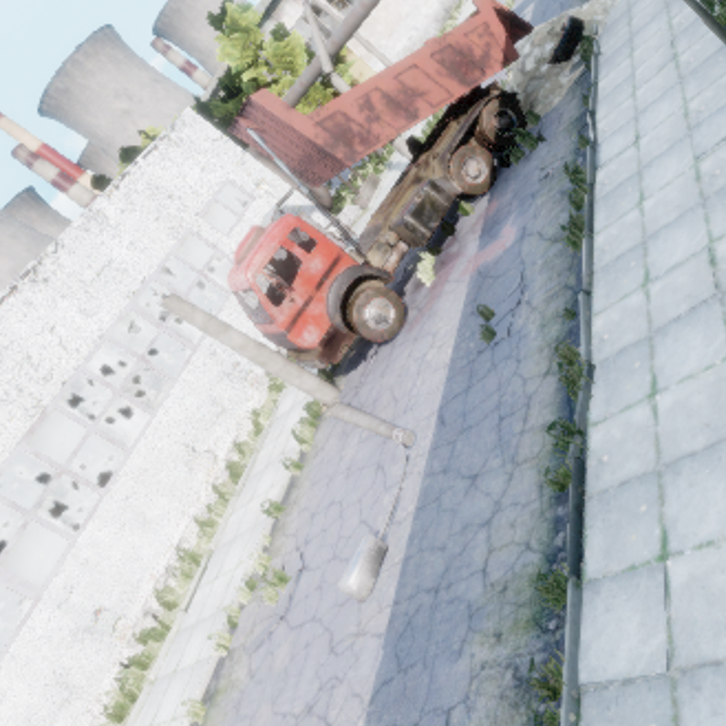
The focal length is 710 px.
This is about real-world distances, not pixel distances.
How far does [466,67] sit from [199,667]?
46.6ft

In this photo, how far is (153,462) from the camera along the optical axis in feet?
66.9

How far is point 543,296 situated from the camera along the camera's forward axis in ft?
37.8

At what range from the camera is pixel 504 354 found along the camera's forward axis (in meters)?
11.6

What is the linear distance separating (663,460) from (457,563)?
3.20m

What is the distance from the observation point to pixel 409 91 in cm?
1588

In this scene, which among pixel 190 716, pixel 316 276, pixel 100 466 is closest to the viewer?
pixel 190 716

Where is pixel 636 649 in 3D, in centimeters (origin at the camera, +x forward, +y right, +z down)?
(643, 241, 244)

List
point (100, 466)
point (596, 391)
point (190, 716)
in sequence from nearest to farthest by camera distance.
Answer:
1. point (596, 391)
2. point (190, 716)
3. point (100, 466)

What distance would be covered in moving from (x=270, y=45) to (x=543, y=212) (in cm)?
2183

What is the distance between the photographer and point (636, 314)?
29.8 feet

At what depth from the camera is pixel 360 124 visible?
1558cm

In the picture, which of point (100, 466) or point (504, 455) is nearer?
point (504, 455)

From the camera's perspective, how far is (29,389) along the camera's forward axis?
19268mm

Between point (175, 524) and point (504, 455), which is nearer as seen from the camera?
point (504, 455)

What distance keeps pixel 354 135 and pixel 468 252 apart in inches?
147

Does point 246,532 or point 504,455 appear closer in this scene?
point 504,455

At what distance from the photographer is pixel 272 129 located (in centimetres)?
1593

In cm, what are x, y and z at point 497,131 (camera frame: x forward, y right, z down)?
(1690, 341, -587)

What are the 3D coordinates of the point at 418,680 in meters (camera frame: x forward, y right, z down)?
(8.85, 0.69, 3.61)

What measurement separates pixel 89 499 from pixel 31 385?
7.54 metres

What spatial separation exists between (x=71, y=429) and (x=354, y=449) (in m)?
28.1

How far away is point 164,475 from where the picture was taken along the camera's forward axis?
20432 mm
